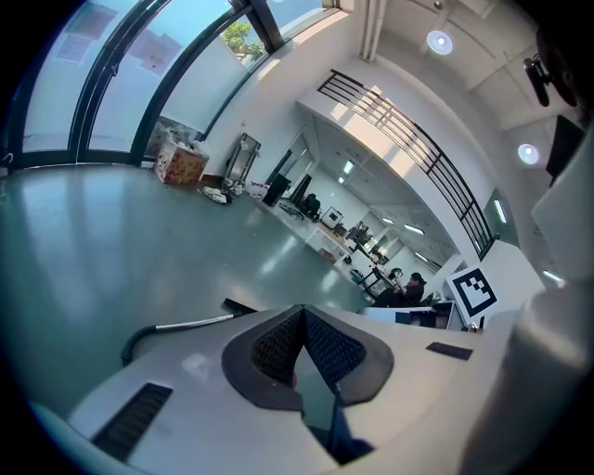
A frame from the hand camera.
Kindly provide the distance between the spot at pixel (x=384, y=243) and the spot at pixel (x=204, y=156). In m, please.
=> around 7.90 m
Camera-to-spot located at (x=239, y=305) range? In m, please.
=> around 0.89 m
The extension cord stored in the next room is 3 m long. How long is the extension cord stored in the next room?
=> 3 m long
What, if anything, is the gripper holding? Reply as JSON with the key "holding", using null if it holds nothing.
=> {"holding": null}
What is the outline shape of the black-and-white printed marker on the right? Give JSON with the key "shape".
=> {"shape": "square"}
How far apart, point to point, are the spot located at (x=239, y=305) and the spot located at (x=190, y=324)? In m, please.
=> around 0.36 m
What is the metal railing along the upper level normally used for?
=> It keeps people from falling off the raised level.
